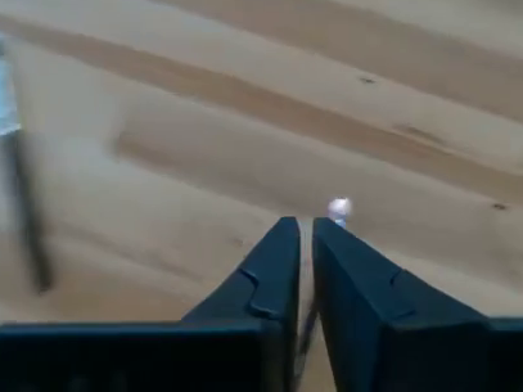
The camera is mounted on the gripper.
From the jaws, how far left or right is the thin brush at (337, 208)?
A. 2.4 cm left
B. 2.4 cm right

B

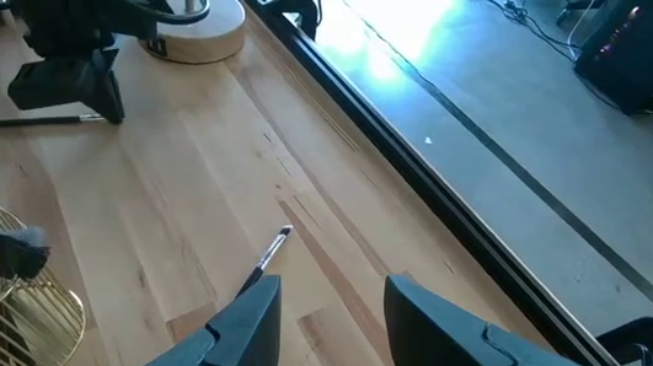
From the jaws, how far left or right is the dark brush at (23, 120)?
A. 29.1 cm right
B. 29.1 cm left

B

